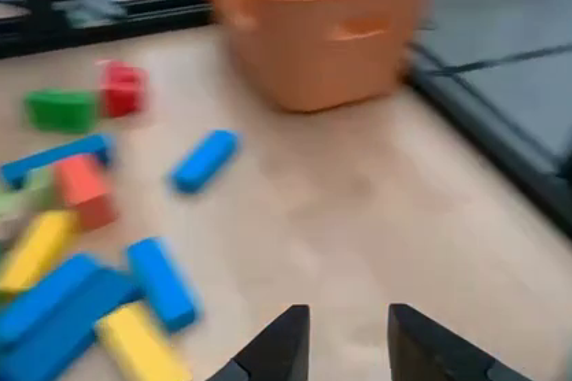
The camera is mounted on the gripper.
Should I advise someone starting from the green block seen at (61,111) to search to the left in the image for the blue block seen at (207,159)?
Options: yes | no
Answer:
no
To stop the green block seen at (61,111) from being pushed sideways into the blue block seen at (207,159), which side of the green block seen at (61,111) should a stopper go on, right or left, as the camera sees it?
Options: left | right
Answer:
right
